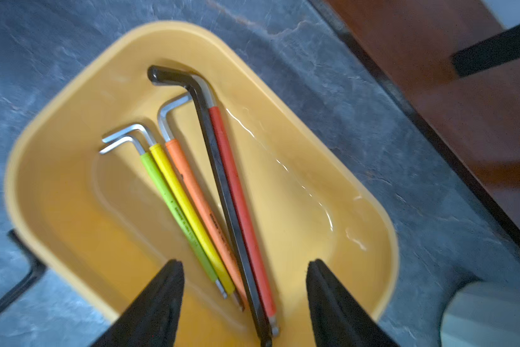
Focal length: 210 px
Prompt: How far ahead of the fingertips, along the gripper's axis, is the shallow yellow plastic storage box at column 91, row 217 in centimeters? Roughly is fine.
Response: 6

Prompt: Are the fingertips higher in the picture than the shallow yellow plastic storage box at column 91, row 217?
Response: no

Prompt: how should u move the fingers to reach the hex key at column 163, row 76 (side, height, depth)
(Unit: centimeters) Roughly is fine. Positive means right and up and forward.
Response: (-6, 7, 10)

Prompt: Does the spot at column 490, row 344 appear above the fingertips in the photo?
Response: no

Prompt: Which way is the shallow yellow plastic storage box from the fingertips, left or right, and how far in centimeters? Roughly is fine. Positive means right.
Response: -12

